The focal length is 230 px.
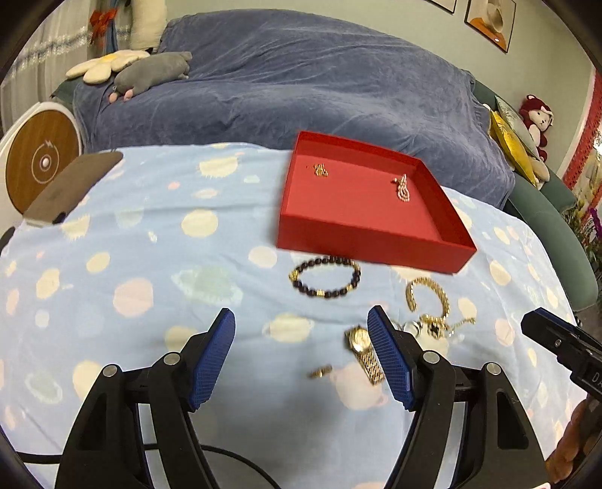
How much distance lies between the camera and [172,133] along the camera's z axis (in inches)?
27.59

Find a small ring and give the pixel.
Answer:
(320, 372)

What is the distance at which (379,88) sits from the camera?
0.920 metres

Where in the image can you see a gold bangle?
[429, 295]

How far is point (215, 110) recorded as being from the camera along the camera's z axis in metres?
0.678

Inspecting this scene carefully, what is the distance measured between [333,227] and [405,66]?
1.360m

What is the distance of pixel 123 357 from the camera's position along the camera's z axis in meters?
0.138

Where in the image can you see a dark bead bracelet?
(325, 277)

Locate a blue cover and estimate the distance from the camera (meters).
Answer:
(301, 82), 0.888 meters

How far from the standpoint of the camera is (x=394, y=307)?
0.720 feet

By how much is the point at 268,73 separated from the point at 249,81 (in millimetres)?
106

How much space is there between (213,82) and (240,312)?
106.4 centimetres

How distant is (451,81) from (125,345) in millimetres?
1806

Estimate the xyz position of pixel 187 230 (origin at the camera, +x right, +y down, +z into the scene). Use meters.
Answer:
(-0.129, -0.025, 0.240)

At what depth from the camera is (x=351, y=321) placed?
0.666 ft

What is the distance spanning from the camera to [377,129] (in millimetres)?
737

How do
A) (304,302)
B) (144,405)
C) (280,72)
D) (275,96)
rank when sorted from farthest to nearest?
(280,72) → (275,96) → (304,302) → (144,405)

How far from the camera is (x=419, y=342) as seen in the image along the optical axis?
19.7 cm

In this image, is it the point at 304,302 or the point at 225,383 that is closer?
the point at 225,383

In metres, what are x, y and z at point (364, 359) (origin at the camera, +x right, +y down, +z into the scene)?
(0.052, 0.091, 0.179)

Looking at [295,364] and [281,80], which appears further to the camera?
[281,80]

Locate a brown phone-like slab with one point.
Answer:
[71,187]

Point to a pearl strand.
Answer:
(402, 189)
